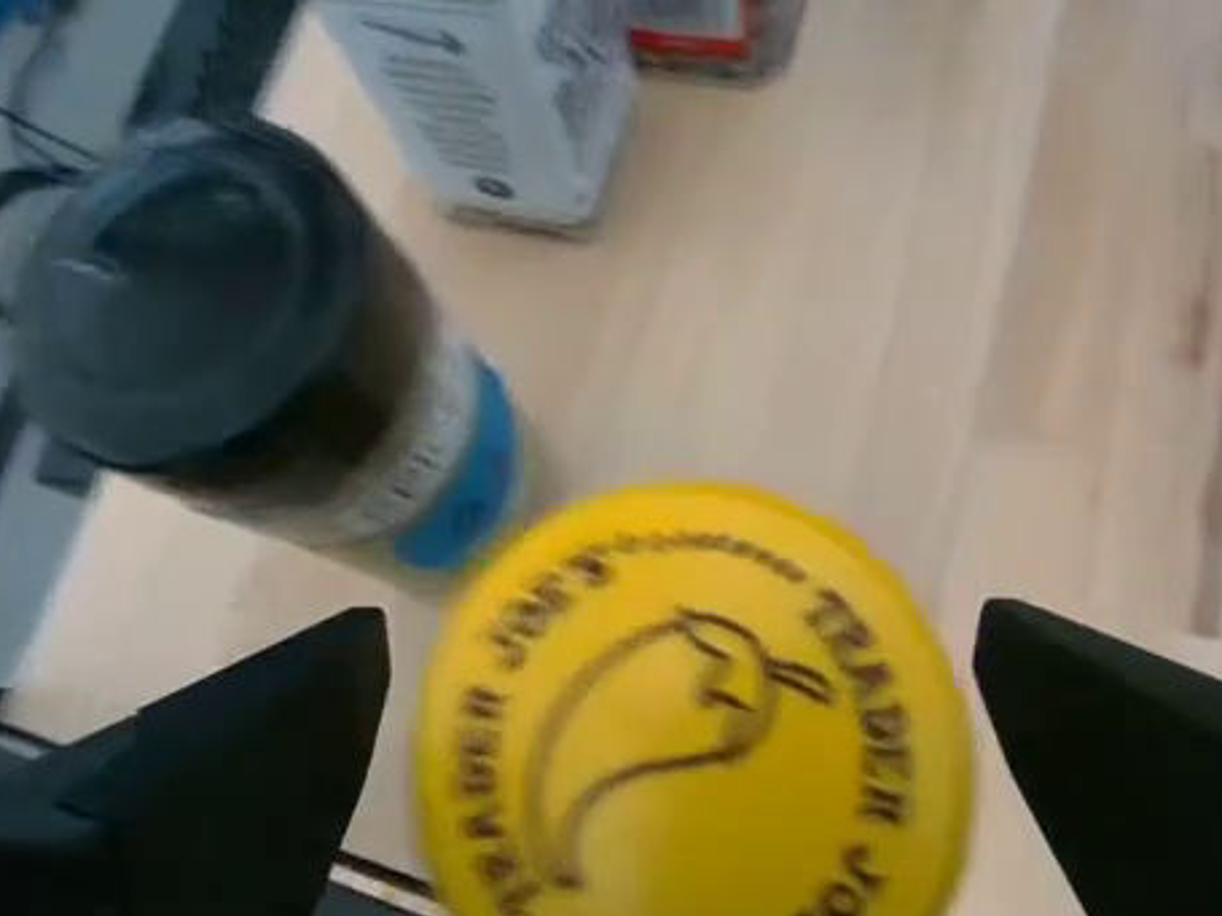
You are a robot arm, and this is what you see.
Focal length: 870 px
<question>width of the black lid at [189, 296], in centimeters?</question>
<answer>Somewhere near 4 centimeters.</answer>
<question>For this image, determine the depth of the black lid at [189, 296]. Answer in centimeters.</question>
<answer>About 9 centimeters from the camera.</answer>
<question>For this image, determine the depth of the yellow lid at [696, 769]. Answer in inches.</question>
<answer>Estimated at 3 inches.</answer>
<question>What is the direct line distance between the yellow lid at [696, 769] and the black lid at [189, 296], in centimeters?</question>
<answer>Estimated: 7 centimeters.</answer>
